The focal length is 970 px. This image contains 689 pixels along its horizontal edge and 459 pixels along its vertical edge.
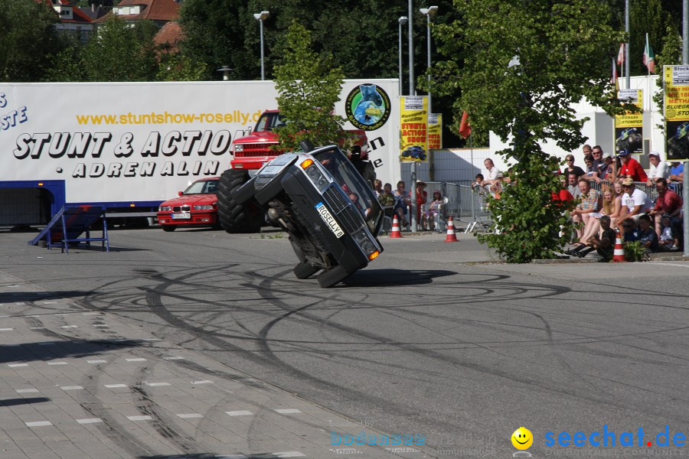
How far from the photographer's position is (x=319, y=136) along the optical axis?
29.1 metres

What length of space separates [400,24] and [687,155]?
3916 centimetres

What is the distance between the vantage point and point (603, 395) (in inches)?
311

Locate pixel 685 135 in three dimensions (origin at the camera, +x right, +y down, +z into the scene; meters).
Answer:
(6.68, -1.85, 18.92)

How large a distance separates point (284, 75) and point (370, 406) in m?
22.8

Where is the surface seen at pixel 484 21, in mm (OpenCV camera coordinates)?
(2703, -3999, 18578)

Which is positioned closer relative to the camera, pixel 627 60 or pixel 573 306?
pixel 573 306

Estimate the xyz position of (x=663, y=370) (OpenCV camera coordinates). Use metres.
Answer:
(2.90, 1.28, 8.78)

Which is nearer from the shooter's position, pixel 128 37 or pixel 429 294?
pixel 429 294

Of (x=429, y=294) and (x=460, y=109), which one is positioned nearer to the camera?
(x=429, y=294)

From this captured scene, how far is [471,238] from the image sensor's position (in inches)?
1032

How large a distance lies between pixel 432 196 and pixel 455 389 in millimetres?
24326

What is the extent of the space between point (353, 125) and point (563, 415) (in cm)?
2450

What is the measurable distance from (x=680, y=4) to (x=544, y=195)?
199ft

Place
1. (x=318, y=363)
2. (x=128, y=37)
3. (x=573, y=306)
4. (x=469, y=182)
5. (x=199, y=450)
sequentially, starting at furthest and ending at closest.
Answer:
1. (x=128, y=37)
2. (x=469, y=182)
3. (x=573, y=306)
4. (x=318, y=363)
5. (x=199, y=450)

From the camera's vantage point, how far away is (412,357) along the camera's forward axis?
31.7ft

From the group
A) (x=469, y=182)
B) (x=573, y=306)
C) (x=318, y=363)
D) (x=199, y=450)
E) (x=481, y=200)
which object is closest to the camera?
(x=199, y=450)

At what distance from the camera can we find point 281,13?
201 feet

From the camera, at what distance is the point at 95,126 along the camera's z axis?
99.2 ft

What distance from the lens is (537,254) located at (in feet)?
61.8

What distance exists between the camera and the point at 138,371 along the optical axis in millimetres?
9102

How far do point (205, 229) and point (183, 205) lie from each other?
74.6 inches

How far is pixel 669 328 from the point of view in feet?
36.2
